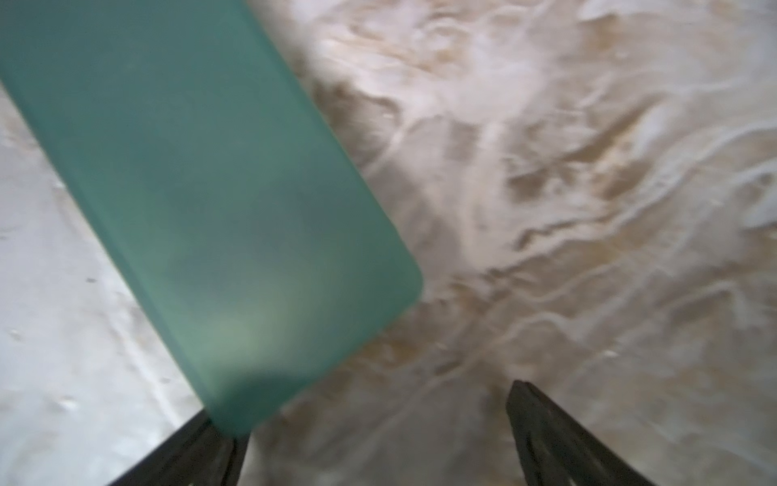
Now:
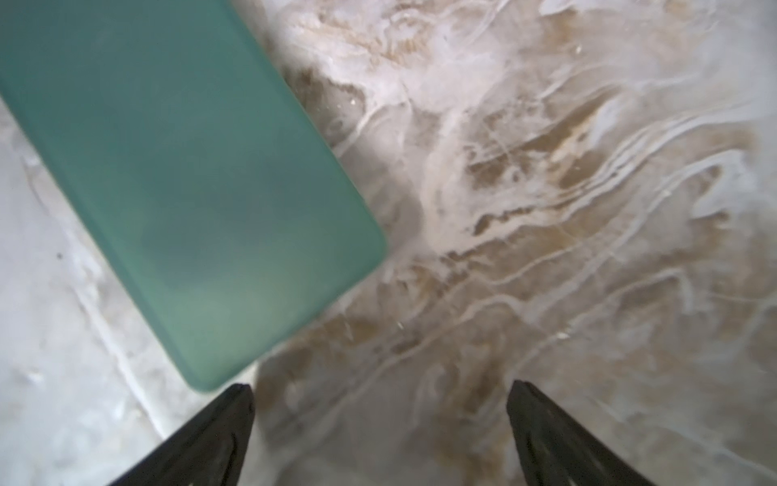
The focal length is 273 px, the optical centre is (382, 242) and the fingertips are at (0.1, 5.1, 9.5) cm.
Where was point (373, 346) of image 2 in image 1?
[414, 368]
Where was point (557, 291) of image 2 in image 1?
[604, 307]
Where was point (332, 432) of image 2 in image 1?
[373, 457]
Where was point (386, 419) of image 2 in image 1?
[429, 443]
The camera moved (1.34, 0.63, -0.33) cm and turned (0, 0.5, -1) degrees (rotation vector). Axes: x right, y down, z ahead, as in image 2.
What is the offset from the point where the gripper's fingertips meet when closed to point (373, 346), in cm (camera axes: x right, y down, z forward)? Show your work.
Match in image 1: (414, 368)
Lens distortion: small
Without the rotation = (414, 368) rotated by (0, -0.5, 1) degrees = (409, 368)
Parallax in x = 409 - 373 = 36 px
Pixels from centre = 409 - 382 = 27 px
Depth = (focal length * move right - pixels from centre * move ahead) / parallax = (273 * 1.34 - 27 * (-0.33)) / 36 = (365.82 - (-8.91)) / 36 = 374.73 / 36 = 10.4 cm
Right of the camera ≈ -0.4 cm
Down from the camera ≈ 3.7 cm
Offset = (right, down, depth) - fingertips = (-0.4, 3.7, 10.4) - (0.1, 5.1, 9.5) = (-0.5, -1.4, 0.9) cm
If I closed now, would that point be between the fingertips? maybe
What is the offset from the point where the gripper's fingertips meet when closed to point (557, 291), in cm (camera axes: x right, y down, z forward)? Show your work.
Match in image 1: (604, 307)
Lens distortion: small
Without the rotation = (604, 307) rotated by (0, -0.5, 1) degrees = (599, 310)
Parallax in x = 599 - 557 = 42 px
Pixels from centre = 599 - 382 = 217 px
Depth = (focal length * move right - pixels from centre * move ahead) / parallax = (273 * 1.34 - 217 * (-0.33)) / 42 = (365.82 - (-71.61)) / 42 = 437.43 / 42 = 10.4 cm
Right of the camera ≈ 6.7 cm
Down from the camera ≈ 1.7 cm
Offset = (right, down, depth) - fingertips = (6.7, 1.7, 10.4) - (0.1, 5.1, 9.5) = (6.6, -3.4, 0.9) cm
If I closed now, would that point be between the fingertips? no
